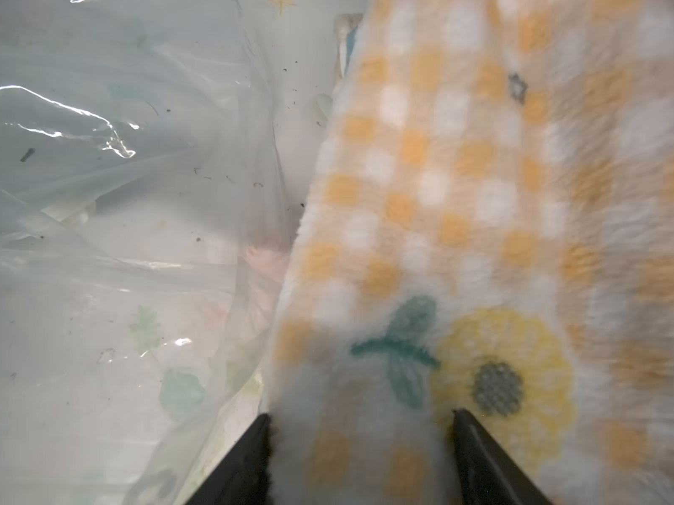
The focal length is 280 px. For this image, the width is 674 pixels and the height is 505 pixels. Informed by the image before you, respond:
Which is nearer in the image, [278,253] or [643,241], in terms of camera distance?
[643,241]

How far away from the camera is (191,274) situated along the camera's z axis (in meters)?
0.245

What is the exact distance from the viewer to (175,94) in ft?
0.969

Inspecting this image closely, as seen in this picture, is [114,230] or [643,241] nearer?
[643,241]

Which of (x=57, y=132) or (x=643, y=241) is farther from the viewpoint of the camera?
(x=57, y=132)

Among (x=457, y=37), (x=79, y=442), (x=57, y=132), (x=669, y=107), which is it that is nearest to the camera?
(x=669, y=107)

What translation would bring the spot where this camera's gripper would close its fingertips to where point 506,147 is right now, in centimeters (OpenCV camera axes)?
(5.6, -8.9, 0.8)

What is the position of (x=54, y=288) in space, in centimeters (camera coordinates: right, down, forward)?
(-22.2, 2.7, 23.9)

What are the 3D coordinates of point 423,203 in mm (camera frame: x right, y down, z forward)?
(34, -17, 108)

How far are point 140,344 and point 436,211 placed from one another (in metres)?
0.243

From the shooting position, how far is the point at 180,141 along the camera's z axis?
0.281 m

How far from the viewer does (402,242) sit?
0.359 feet

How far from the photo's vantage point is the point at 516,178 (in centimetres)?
10.0

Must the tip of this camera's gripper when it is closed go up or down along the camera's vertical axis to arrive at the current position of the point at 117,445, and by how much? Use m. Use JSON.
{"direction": "down", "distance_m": 0.080}

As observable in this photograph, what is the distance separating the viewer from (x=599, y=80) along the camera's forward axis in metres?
0.089

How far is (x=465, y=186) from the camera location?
103mm

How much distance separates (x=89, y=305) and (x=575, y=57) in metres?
0.328

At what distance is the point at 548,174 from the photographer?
0.335 ft

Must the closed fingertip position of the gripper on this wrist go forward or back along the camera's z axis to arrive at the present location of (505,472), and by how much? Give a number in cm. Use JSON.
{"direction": "back", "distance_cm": 3.1}

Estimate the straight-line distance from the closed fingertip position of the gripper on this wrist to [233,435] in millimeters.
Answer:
176

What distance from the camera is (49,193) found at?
10.18 inches

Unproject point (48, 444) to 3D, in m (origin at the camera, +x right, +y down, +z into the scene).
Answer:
(-0.206, 0.129, 0.215)

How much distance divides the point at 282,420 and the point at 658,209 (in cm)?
12.4

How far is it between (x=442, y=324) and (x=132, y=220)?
264 mm

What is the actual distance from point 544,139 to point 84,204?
1.085ft

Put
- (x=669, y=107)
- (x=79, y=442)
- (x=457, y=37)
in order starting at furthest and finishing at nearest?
(x=79, y=442)
(x=457, y=37)
(x=669, y=107)

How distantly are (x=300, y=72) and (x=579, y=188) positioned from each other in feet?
0.992
